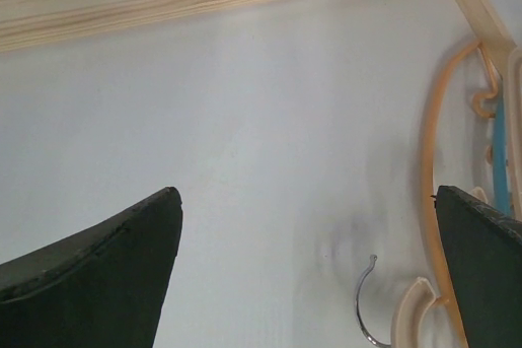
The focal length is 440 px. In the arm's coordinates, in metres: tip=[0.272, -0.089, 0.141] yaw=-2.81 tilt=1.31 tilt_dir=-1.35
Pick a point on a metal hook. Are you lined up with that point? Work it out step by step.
Metal hook: at (378, 344)
Spot straight below the gripper: (228, 256)
Offset right in the image ≈ 0.101 m
Offset up in the image ≈ -0.051 m
Image right, in the arm's axes = (cos(yaw), sin(yaw)) = (cos(-2.81), sin(-2.81)) = (-0.946, -0.326)
Image up, in the arm's axes = (-sin(yaw), cos(yaw)) = (0.326, -0.946)
Move = offset right × image right + offset up × image up = 0.101 × (-0.946, -0.326) + (-0.051) × (0.326, -0.946) = (-0.112, 0.015) m
Target = tip + move = (0.272, -0.089) + (-0.112, 0.015) = (0.160, -0.074) m
Distance to move = √((-0.112)² + 0.015²) = 0.113 m
Lined up (within 0.02 m)? 0.113 ≥ 0.02, so no
